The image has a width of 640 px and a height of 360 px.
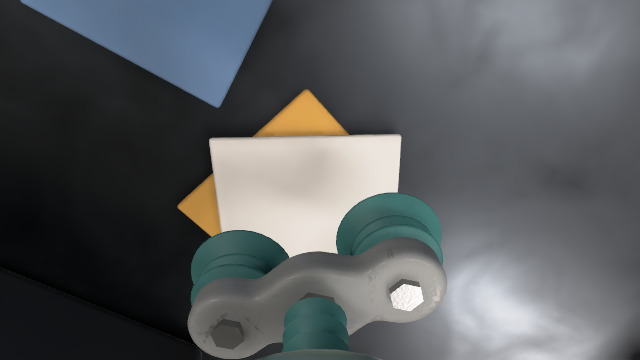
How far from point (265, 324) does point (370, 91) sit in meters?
0.101

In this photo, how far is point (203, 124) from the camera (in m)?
0.174

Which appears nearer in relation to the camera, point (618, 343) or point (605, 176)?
point (605, 176)

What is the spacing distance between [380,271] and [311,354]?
4.4 cm

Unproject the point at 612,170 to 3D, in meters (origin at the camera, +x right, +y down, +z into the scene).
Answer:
(0.130, -0.004, 0.185)

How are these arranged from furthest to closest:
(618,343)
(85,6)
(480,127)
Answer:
(618,343) → (480,127) → (85,6)

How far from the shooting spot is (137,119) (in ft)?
0.566

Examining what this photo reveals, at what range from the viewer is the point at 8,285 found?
0.624 feet

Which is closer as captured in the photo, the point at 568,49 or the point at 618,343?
the point at 568,49

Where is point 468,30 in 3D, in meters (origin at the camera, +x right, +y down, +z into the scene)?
(0.057, -0.058, 0.160)

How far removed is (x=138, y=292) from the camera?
20.9cm

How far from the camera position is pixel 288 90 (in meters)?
0.168

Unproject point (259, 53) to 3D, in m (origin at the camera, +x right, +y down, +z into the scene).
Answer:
(-0.024, -0.050, 0.162)

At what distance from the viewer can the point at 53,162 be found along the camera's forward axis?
0.589 ft

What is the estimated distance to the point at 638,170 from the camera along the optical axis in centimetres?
18.5

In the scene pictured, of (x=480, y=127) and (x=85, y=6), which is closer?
(x=85, y=6)

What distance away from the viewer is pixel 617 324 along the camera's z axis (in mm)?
221

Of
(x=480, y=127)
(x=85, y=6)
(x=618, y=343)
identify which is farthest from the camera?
(x=618, y=343)

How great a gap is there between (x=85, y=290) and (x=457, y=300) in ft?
0.619

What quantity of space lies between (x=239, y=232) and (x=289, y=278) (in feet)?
0.095

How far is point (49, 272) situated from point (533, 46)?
0.241 meters

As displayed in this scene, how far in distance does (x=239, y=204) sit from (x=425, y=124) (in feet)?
0.287

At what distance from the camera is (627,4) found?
157 mm
